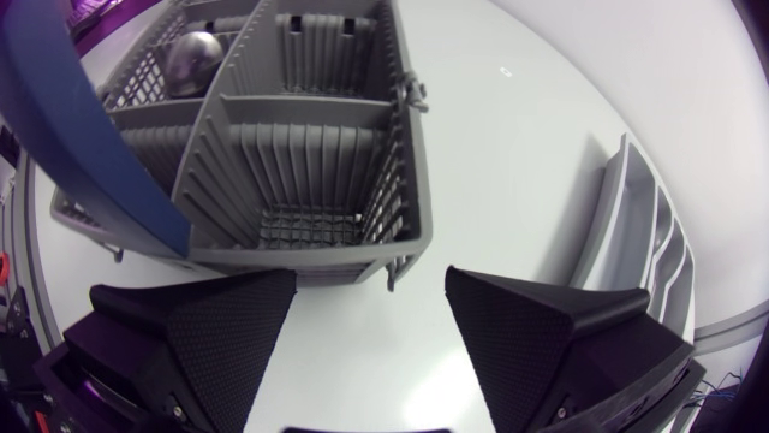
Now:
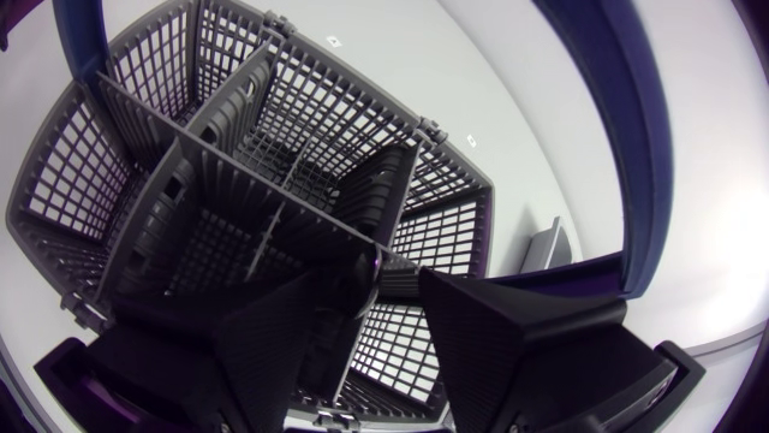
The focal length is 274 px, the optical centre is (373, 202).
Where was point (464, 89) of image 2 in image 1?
[489, 35]
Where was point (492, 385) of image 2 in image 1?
on the gripper
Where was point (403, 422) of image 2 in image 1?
moved
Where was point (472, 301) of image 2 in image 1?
on the gripper
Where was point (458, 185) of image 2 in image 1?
moved
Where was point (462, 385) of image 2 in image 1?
on the gripper
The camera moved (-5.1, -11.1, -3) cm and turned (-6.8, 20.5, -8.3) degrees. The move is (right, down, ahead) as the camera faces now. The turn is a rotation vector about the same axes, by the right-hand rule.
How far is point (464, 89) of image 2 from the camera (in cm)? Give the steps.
Match in image 1: (489, 35)
Lens distortion: too large to triangulate
Depth ≈ 40.9 cm
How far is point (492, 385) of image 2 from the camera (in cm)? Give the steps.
Match in image 1: it moves with the camera, so can't triangulate
Depth ≈ 5.0 cm
